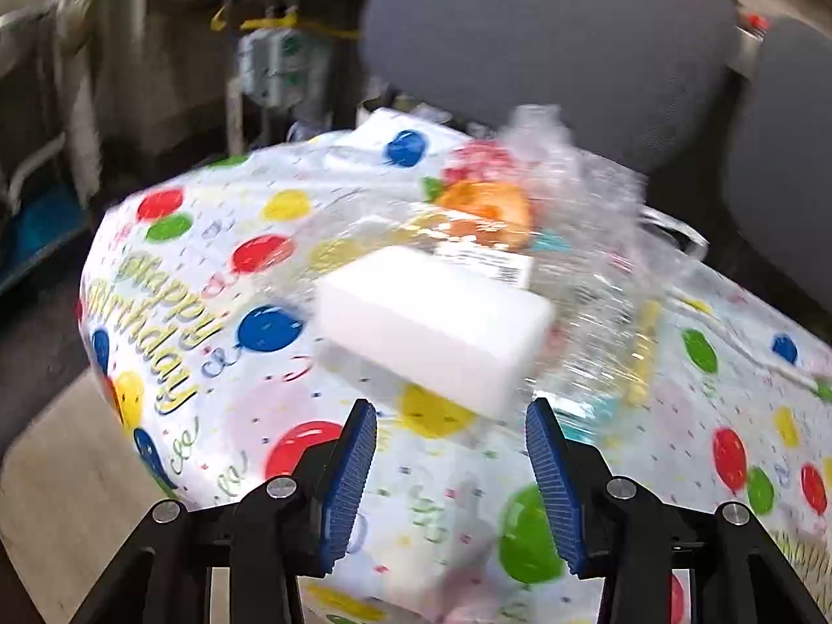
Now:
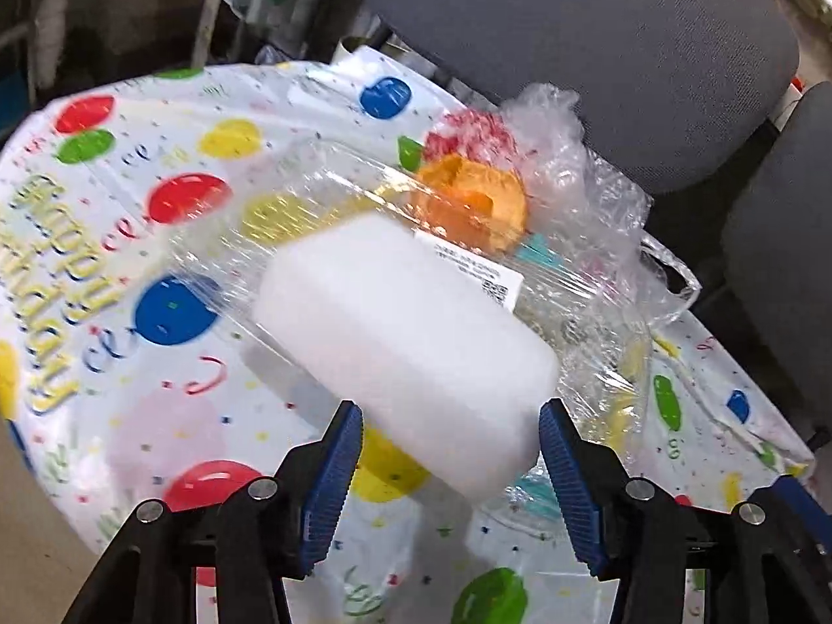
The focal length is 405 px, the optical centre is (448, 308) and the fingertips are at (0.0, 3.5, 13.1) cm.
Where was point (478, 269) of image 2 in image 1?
[495, 260]
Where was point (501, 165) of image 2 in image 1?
[507, 181]
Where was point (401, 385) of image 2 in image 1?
[443, 353]
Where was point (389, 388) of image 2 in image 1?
[434, 357]
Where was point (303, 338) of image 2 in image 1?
[359, 336]
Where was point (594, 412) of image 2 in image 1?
[610, 358]
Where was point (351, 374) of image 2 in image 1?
[402, 354]
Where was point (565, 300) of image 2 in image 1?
[572, 270]
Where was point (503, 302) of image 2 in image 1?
[515, 280]
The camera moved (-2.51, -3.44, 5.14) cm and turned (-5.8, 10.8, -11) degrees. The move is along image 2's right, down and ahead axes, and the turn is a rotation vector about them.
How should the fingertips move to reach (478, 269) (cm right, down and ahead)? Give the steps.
In image 1: (495, 260)
Lens distortion: small
Corrected for the turn = (495, 260) rotated by (5.8, -10.8, 11) degrees = (431, 221)
Disparity in y = 221 − 269 = -48 px
Pixels from centre = 221 − 308 = -87 px
Depth = (focal length × move down − pixels from centre × move ahead) ÷ disparity = (405 × (-3.44) − (-87) × 5.14) ÷ (-48) = (-1393.2 − (-447.18)) ÷ (-48) = -946.02 ÷ (-48) = 19.7 cm
Right of the camera = (x − centre x) × depth ÷ focal length = (478 − 448) × 19.7 ÷ 405 = 1.5 cm
Down from the camera = (y − centre y) × depth ÷ focal length = (269 − 308) × 19.7 ÷ 405 = -1.9 cm
From the fingertips = (right, down, depth) − fingertips = (1.5, -1.9, 19.7) − (0.0, 3.5, 13.1) = (1.5, -5.4, 6.6) cm
Between the fingers? no
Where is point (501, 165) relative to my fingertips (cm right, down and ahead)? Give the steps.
In image 1: (507, 181)
Lens distortion: small
Corrected for the turn = (507, 181) rotated by (5.8, -10.8, 11) degrees = (459, 144)
Disparity in x = 459 − 501 = -42 px
Pixels from centre = 459 − 448 = 11 px
Depth = (focal length × move right − pixels from centre × move ahead) ÷ disparity = (405 × (-2.51) − 11 × 5.14) ÷ (-42) = (-1016.55 − 56.54) ÷ (-42) = -1073.09 ÷ (-42) = 25.5 cm
Right of the camera ≈ 3.6 cm
Down from the camera ≈ -9.5 cm
From the fingertips = (right, down, depth) − fingertips = (3.6, -9.5, 25.5) − (0.0, 3.5, 13.1) = (3.6, -13.0, 12.4) cm
Between the fingers? no
